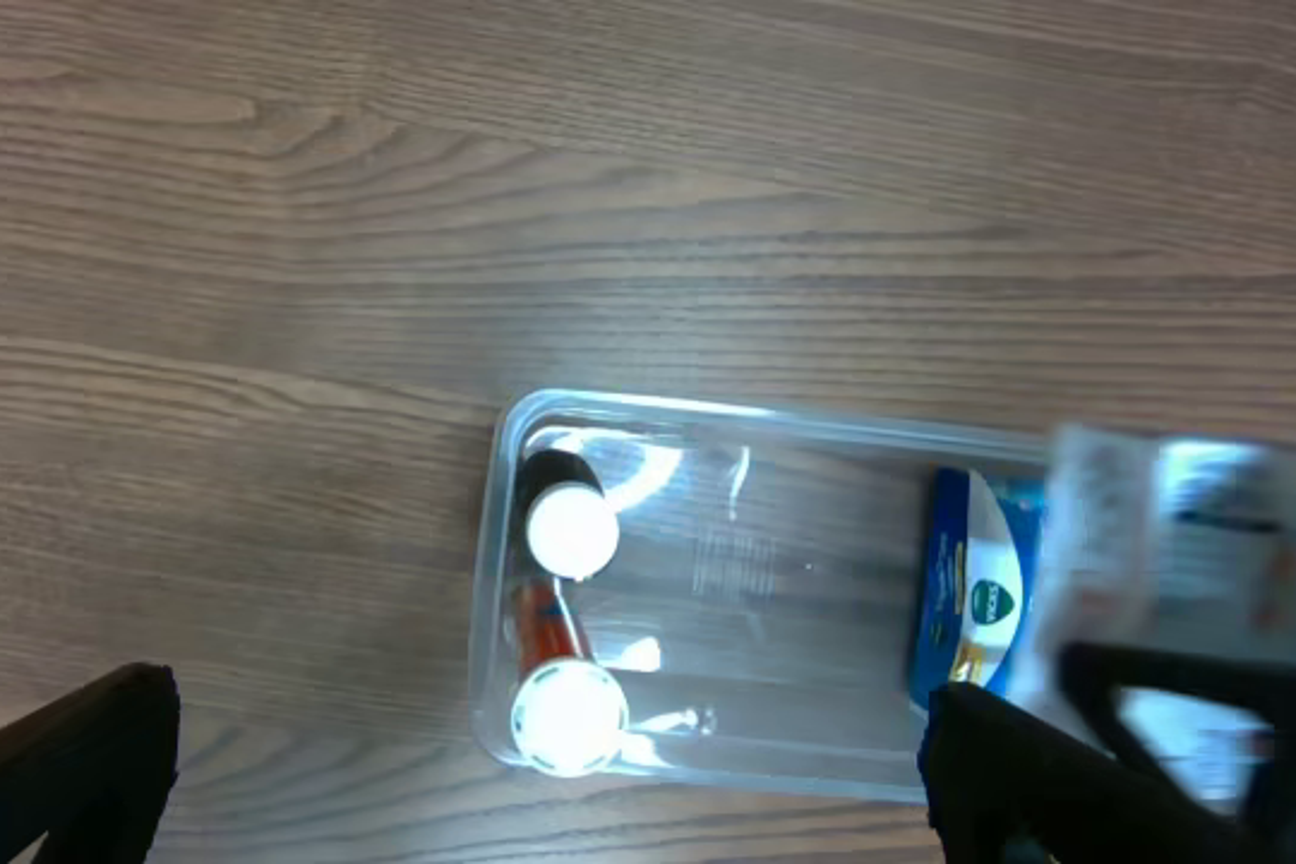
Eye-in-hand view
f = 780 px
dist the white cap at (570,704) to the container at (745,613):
21.3 centimetres
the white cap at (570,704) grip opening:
2.7 centimetres
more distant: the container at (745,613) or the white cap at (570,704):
The container
